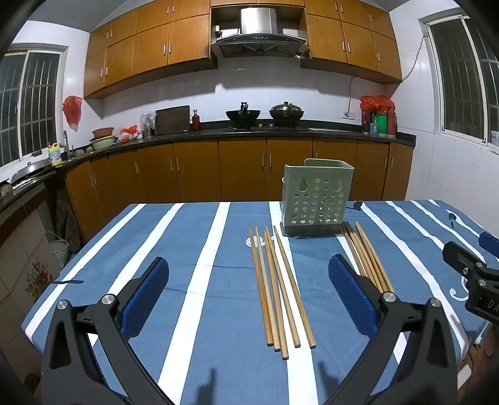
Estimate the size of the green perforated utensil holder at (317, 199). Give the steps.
True span ≈ 15.8 cm
Edges: (316, 235), (318, 158)
Span in the image = sqrt((318 - 316)^2 + (235 - 158)^2) = 77 px
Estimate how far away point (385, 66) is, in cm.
123.2
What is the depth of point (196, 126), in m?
1.860
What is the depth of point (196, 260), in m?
0.311
